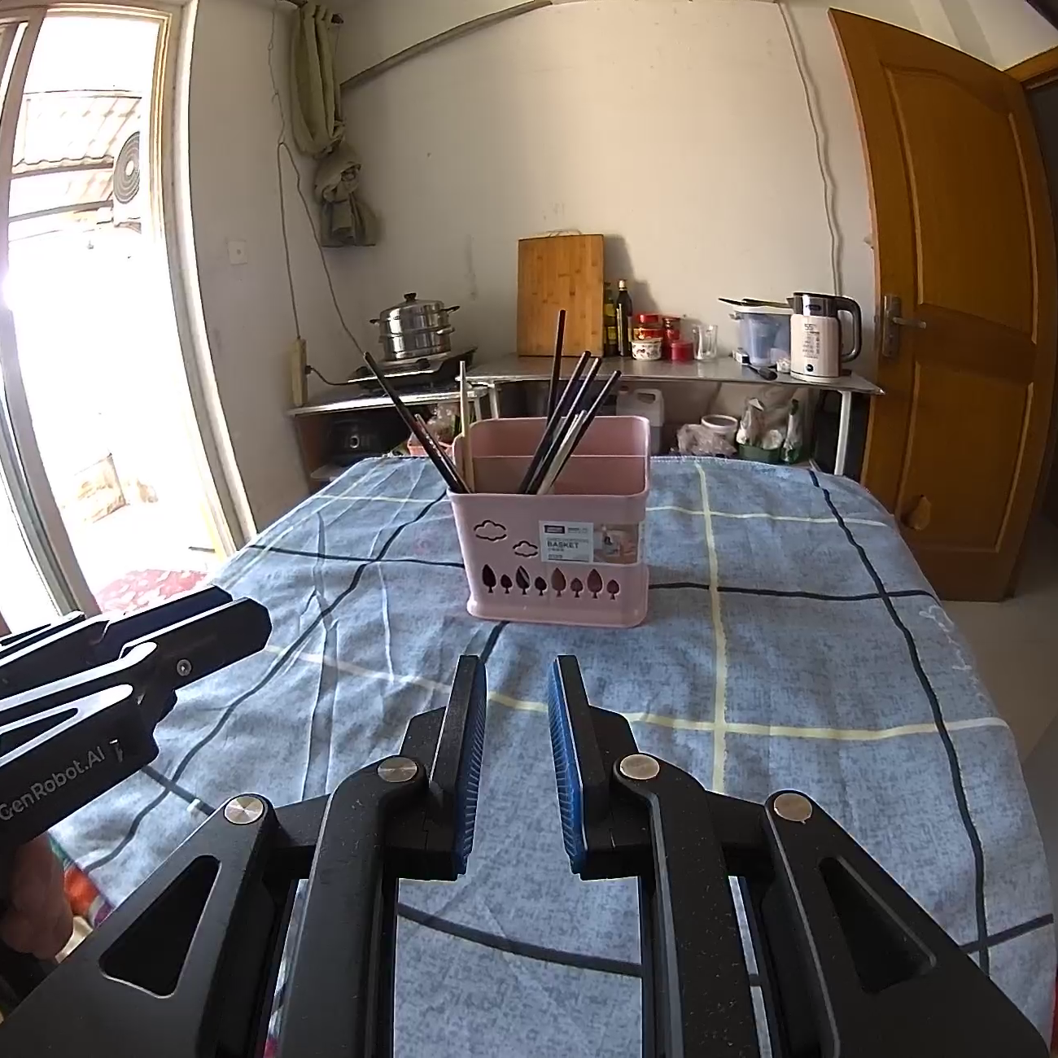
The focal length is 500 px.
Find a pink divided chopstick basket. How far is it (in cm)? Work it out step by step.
Position in the image: (558, 556)
Edge pixels: (455, 521), (644, 521)
Size in pixels = 644 - 455 = 189 px
Real size ≈ 13.9 cm
Distance = focal length * real size / size in pixels = 500 * 13.9 / 189 = 36.8 cm
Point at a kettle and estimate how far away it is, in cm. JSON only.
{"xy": [816, 328], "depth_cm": 101.5}
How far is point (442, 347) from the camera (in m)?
1.550
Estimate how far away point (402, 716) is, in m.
0.315
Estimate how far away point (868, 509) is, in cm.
49.9
